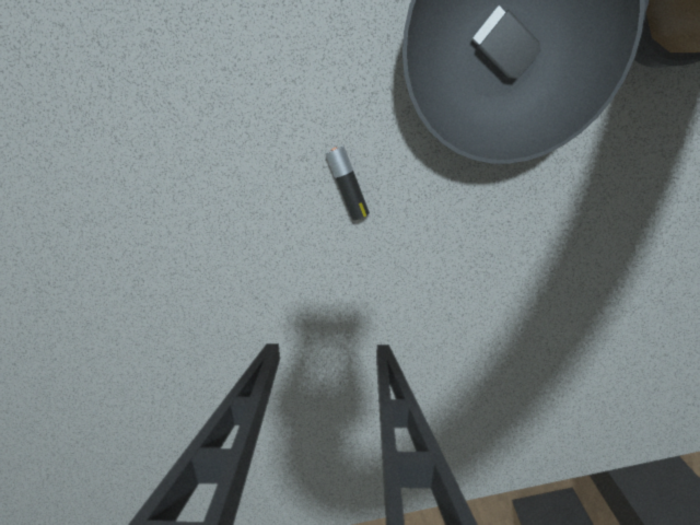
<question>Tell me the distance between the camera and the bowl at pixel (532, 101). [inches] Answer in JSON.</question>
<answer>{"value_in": 12}</answer>
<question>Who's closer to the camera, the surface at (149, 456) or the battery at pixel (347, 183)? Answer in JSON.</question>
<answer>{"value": "battery at pixel (347, 183)"}</answer>
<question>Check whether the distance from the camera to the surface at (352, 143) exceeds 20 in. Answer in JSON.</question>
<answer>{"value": false}</answer>
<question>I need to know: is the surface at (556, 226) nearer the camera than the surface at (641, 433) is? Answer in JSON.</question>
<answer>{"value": true}</answer>
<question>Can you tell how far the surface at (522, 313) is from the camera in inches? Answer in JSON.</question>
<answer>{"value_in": 15}</answer>
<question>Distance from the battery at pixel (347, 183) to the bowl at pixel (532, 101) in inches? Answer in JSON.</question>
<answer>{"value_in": 7}</answer>
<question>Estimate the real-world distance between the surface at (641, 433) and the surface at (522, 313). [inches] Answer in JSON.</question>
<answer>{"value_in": 10}</answer>
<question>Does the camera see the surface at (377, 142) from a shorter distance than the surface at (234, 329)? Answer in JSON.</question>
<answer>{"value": true}</answer>
